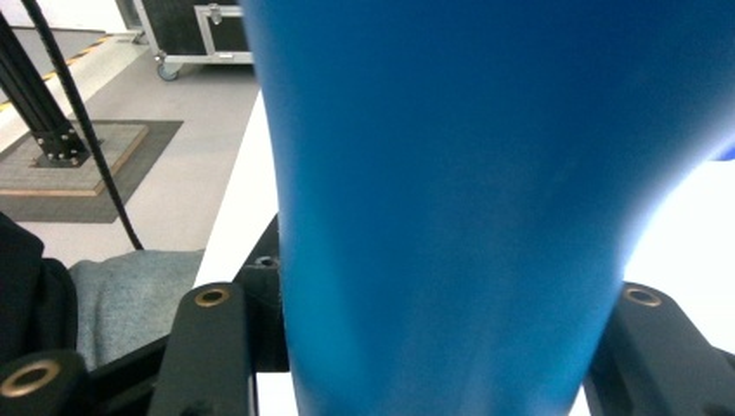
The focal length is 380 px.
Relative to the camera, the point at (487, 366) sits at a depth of 5.9 cm.
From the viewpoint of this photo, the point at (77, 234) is 110.2 cm away.
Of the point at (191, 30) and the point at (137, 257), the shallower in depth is the point at (137, 257).
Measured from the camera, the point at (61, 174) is 128.4 cm away.
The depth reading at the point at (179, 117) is 161.0 cm.
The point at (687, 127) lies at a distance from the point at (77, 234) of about 138.7 cm.
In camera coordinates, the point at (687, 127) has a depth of 4.0 cm.
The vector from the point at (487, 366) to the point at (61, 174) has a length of 163.0 cm.
